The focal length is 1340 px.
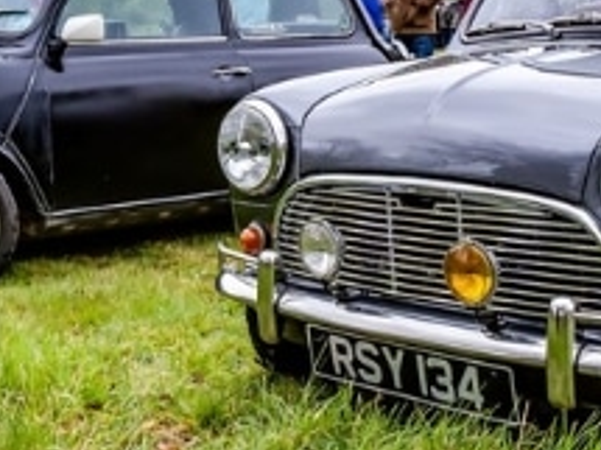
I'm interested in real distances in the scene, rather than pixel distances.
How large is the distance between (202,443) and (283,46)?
13.0 ft

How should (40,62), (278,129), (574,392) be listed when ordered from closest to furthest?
(574,392)
(278,129)
(40,62)

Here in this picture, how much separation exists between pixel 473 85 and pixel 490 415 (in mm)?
897

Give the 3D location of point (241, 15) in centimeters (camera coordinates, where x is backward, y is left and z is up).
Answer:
(-716, 32, 113)

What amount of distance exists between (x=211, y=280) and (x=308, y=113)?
223cm

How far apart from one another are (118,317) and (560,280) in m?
2.36

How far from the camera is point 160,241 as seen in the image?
7309 millimetres

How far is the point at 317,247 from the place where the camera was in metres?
3.76

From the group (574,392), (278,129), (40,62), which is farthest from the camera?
(40,62)

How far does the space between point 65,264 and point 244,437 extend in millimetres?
3253

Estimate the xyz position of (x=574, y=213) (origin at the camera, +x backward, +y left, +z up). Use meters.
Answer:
(-3.22, -0.64, 0.03)

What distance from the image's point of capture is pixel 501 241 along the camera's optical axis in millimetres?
3363

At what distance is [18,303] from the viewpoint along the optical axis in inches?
220

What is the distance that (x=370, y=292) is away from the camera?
3658 millimetres

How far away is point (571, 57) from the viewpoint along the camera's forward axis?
13.1 ft

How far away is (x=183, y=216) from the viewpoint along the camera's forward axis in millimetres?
6947

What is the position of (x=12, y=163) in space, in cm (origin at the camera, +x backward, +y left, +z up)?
(-617, 135, 29)

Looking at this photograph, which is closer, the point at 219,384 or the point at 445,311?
the point at 445,311

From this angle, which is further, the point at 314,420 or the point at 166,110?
the point at 166,110

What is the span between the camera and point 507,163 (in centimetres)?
334

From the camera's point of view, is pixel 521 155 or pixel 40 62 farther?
pixel 40 62

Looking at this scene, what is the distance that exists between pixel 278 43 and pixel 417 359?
4.00 m

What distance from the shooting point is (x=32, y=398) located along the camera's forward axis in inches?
149
